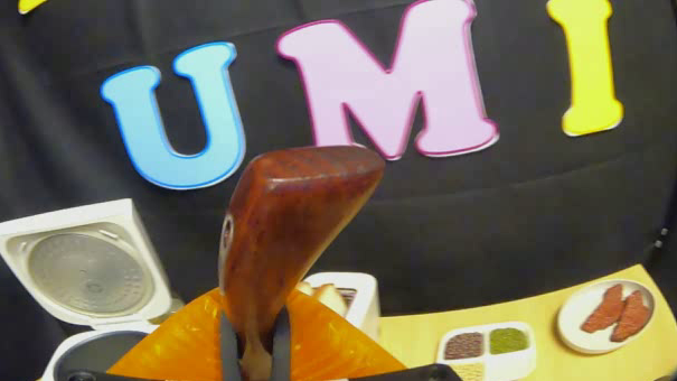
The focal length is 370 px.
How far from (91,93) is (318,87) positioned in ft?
1.659

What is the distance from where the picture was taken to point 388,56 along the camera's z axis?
22.89 inches

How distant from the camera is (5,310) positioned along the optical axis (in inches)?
27.19

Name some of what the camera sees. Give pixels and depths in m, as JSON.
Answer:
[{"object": "wooden spoon", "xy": [282, 232], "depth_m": 0.079}]

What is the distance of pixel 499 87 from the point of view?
573mm

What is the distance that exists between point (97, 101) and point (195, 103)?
241 millimetres

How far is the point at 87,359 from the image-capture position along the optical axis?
0.443m

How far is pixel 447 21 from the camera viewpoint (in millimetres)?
546

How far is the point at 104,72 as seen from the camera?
0.610 metres

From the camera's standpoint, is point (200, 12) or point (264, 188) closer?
point (264, 188)

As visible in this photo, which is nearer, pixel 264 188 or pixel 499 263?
pixel 264 188

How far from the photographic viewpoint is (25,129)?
59.6 centimetres

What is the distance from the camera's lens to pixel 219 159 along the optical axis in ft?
2.236

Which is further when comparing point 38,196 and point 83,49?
point 38,196

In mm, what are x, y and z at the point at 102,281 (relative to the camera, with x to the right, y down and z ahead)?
(-327, 171, 427)

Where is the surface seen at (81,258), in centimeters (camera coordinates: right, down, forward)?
(-34.0, 12.6, 39.5)

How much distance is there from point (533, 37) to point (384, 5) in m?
0.292

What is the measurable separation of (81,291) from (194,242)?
0.343 m
